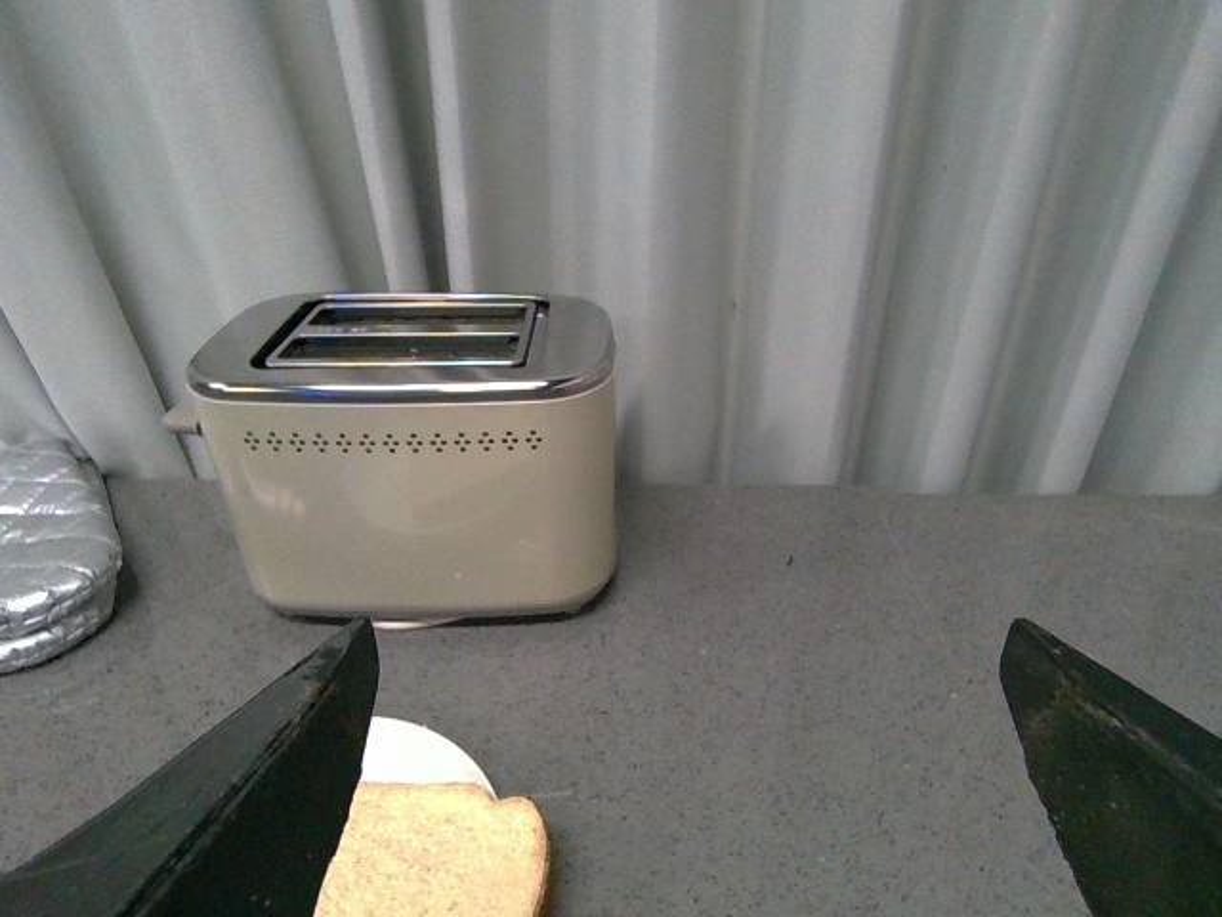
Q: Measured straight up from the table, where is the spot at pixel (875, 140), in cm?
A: 28.4
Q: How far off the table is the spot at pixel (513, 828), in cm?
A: 3.3
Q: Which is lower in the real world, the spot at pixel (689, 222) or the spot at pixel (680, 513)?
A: spot at pixel (680, 513)
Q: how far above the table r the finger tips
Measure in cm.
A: 28.1
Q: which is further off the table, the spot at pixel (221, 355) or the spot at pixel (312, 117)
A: spot at pixel (312, 117)
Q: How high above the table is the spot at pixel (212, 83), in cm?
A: 32.1
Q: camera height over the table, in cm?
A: 35.1
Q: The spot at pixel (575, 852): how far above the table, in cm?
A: 0.0
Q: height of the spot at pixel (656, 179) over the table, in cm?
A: 25.6
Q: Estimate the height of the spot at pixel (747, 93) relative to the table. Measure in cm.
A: 30.9
